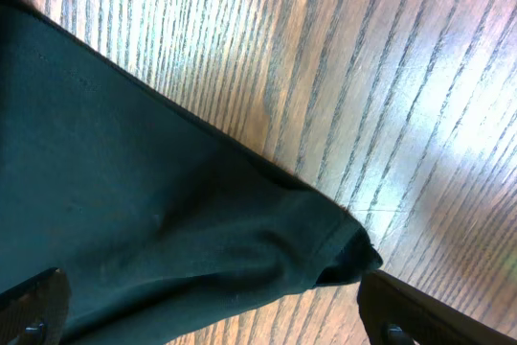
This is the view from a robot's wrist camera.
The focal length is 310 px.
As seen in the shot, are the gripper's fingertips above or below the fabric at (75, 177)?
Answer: below
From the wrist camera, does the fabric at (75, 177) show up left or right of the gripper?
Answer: left
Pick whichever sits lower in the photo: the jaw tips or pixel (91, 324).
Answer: pixel (91, 324)
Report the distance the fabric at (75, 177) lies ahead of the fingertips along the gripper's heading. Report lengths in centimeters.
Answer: 7.7
